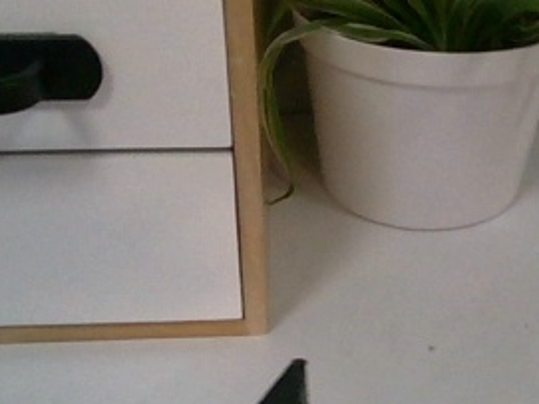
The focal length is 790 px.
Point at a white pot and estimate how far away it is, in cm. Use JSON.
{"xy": [426, 132], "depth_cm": 46.0}
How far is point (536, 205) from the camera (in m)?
0.540
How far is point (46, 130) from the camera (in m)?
0.343
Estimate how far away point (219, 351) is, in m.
0.414
